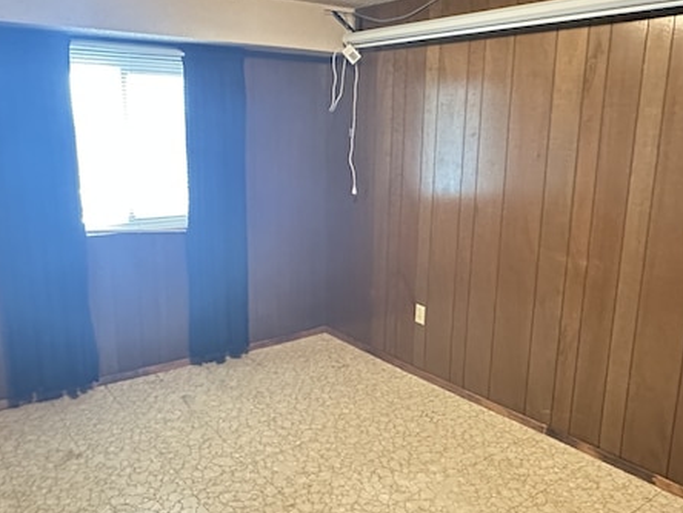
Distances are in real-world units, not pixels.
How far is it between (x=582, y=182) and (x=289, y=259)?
80.7 inches

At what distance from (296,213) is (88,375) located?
1641 mm

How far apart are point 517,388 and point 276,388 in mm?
1330

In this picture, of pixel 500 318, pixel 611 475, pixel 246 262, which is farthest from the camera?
pixel 246 262

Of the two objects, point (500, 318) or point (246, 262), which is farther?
point (246, 262)

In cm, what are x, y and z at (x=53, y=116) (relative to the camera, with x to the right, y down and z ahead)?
(-148, -72, 299)

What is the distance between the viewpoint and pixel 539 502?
2442mm

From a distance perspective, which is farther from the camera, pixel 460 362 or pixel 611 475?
pixel 460 362

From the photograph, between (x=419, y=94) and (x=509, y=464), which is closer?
(x=509, y=464)

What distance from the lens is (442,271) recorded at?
341 cm

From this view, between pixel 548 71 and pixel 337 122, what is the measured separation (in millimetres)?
1567

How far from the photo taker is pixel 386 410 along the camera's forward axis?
10.5 ft

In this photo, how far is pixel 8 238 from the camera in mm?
2991

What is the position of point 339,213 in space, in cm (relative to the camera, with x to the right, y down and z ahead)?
(-2, -30, 408)

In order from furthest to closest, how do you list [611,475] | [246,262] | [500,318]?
[246,262] > [500,318] > [611,475]

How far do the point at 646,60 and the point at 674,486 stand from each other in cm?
177

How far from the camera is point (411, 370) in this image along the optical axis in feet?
12.1

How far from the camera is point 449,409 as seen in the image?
3228 mm

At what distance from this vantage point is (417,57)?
3.33m

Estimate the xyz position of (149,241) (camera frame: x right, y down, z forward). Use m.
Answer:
(-1.15, -0.09, 3.53)

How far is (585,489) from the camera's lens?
254 centimetres

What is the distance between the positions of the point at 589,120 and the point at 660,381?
116 cm

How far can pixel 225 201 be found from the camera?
3.66 metres
